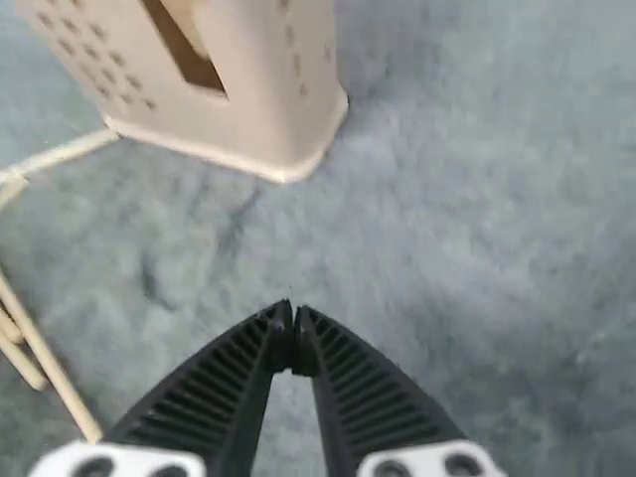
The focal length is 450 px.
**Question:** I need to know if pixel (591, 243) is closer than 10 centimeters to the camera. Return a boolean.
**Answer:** false

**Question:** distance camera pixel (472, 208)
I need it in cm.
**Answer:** approx. 21.6 centimeters

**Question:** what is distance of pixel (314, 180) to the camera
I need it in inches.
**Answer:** approx. 9.3 inches

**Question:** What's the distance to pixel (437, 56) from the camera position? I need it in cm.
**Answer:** approx. 26.3 centimeters

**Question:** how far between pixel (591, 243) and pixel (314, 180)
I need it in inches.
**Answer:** approx. 5.2 inches

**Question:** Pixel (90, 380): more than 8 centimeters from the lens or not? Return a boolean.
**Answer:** true

